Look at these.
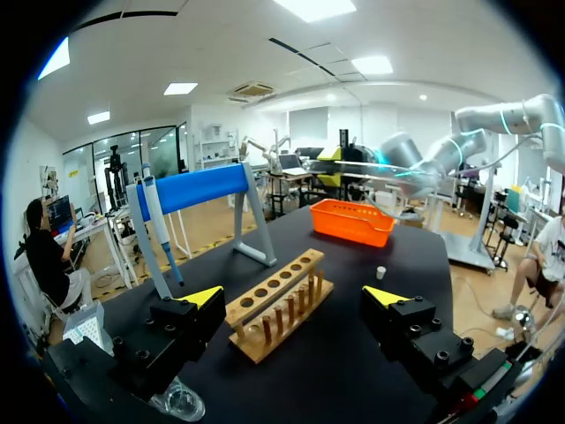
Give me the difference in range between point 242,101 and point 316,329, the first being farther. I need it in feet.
12.2ft farther.
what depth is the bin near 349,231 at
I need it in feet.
Its depth is about 2.0ft.
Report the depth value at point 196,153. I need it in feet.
Roughly 13.6ft from the viewpoint.
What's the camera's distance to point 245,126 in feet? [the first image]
Its depth is about 16.1ft.
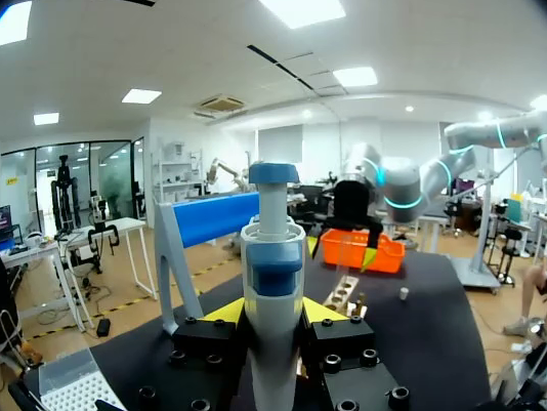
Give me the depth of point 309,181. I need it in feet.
I'd say 19.4ft.
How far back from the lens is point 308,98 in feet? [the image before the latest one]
It's roughly 13.6ft from the lens.
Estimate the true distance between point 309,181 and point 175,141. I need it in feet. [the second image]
It's about 12.0ft.
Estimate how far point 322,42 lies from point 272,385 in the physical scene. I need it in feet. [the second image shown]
Best guess: 9.1ft.
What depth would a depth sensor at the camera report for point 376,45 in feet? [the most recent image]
The camera is 5.9ft from point 376,45.
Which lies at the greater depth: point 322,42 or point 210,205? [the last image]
Farther: point 322,42
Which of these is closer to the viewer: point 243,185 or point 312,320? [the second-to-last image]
The nearer one is point 312,320.
